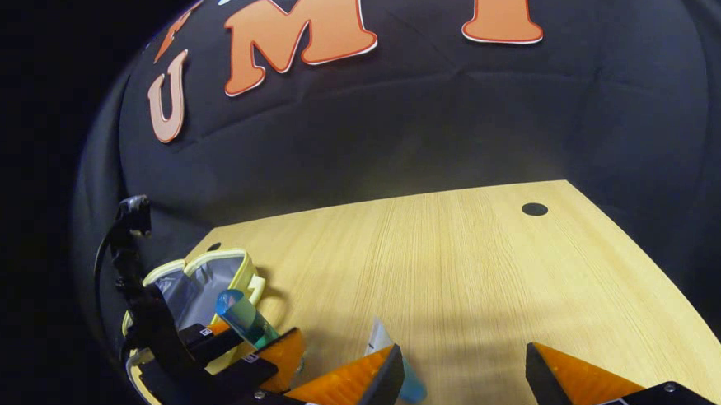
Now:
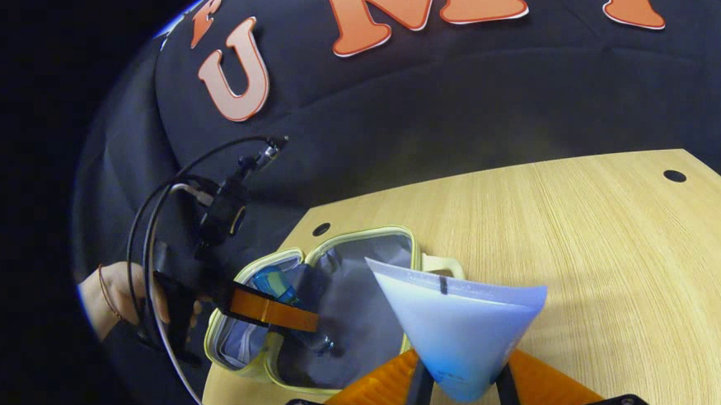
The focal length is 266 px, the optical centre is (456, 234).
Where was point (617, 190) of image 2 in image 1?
[456, 224]
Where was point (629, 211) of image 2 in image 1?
[455, 246]
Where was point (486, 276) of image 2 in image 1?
[299, 301]
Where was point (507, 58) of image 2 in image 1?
[357, 94]
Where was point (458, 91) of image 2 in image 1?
[315, 128]
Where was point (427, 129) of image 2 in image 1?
[292, 163]
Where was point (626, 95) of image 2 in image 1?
[486, 124]
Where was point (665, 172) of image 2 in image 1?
[525, 205]
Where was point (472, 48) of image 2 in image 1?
[327, 87]
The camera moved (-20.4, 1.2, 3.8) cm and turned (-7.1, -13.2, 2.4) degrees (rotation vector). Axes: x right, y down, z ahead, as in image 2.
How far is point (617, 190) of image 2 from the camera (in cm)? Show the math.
Match in image 1: (456, 224)
Lens distortion: too large to triangulate
Depth ~ 44.6 cm
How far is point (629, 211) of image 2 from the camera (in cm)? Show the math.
Match in image 1: (455, 246)
Lens distortion: too large to triangulate
Depth ~ 39.6 cm
